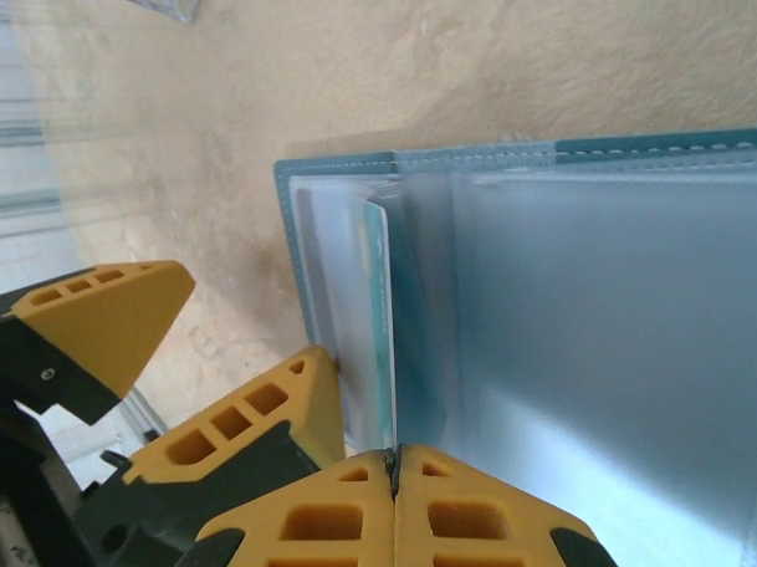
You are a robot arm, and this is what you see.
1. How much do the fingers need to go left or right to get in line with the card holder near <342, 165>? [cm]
Left by 1.7 centimeters
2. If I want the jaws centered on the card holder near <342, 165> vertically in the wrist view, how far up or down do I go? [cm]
Up by 4.2 centimeters
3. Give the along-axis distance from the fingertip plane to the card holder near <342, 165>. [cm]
About 7.7 centimeters
